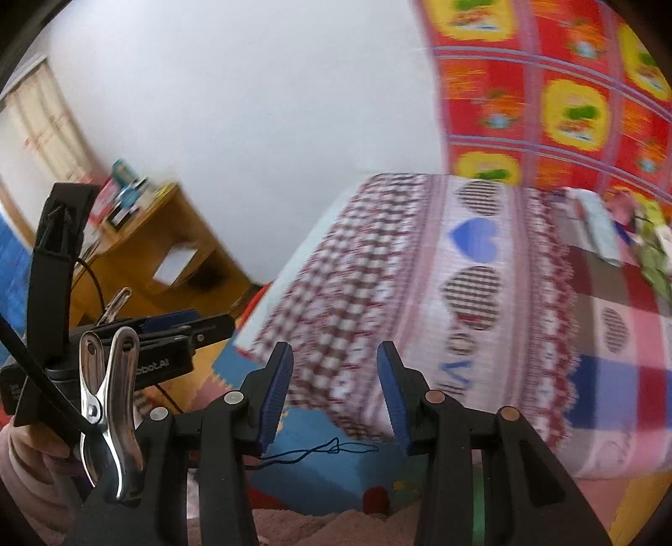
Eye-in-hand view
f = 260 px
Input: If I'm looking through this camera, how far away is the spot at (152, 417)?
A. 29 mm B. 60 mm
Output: B.
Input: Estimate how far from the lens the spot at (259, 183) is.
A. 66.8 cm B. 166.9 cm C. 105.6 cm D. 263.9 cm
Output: A.
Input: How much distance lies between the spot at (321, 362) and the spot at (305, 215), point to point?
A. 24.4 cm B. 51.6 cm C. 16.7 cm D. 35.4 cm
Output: B.
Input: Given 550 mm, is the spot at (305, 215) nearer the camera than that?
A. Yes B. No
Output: B.
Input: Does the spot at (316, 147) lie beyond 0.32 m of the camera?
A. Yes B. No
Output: A.
